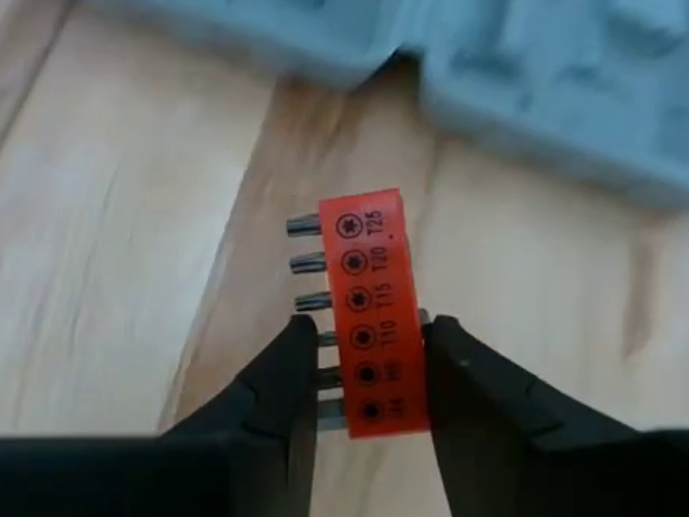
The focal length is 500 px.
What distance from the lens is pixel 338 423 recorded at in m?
0.102

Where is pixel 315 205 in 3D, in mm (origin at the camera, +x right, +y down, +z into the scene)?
(-9, -17, 158)

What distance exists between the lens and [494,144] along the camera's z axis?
0.168 m

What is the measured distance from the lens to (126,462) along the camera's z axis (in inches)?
1.33

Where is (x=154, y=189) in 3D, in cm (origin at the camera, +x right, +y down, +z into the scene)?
(-5.7, -2.1, 14.9)

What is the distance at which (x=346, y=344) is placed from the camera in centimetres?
10.0

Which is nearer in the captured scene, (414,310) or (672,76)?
(414,310)

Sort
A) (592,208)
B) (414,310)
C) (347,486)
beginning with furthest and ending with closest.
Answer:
(592,208), (347,486), (414,310)

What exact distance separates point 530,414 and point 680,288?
147 millimetres

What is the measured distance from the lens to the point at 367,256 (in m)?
0.100

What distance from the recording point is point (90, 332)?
136mm

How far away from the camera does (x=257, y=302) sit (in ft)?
0.482

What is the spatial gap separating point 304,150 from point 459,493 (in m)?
0.113

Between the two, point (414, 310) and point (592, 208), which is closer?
point (414, 310)

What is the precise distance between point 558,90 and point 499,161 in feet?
0.106

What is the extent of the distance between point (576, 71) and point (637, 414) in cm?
11.8

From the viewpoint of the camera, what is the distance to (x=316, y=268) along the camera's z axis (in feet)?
0.345

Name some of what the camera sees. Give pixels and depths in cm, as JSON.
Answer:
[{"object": "red bit holder", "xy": [370, 313], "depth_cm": 10.0}]
